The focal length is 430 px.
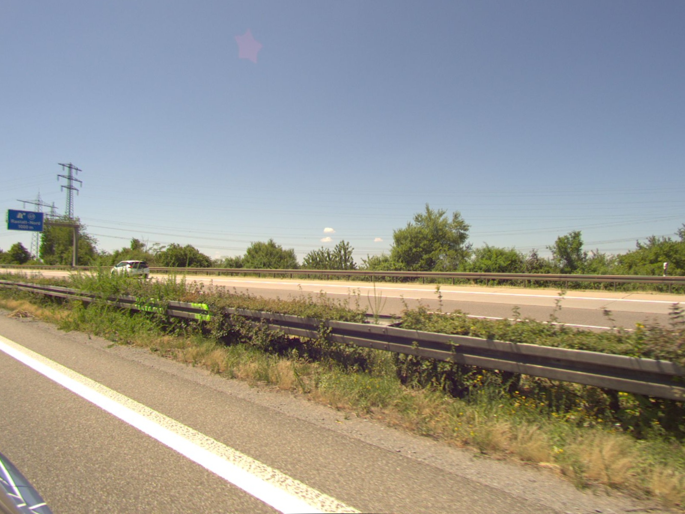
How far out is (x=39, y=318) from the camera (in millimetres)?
11309

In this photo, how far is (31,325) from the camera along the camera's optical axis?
10284mm

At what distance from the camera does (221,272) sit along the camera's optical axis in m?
39.4

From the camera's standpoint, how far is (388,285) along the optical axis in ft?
83.2

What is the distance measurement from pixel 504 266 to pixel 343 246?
1263cm

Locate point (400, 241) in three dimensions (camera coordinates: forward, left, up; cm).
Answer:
(3229, -443, 113)

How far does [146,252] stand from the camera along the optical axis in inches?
2347

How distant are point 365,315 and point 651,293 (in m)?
13.4

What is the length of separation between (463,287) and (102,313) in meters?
17.3

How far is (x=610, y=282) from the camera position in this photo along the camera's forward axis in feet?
71.9

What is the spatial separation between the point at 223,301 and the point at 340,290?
564 inches

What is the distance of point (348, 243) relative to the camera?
111 ft

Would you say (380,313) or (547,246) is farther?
(547,246)

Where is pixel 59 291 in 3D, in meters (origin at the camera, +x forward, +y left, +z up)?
(13.50, 8.95, -1.04)

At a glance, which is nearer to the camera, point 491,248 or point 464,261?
point 491,248

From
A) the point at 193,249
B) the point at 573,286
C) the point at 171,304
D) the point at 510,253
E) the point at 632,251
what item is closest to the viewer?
the point at 171,304

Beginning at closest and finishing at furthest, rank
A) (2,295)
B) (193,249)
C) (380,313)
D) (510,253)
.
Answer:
(380,313)
(2,295)
(510,253)
(193,249)

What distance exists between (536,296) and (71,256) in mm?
77631

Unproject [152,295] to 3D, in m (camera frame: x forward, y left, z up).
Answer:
(9.04, 4.03, -0.79)

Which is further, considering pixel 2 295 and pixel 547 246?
pixel 547 246

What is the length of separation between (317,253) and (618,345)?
33869 millimetres

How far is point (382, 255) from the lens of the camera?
32170mm

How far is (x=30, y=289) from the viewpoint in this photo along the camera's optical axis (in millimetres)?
15728
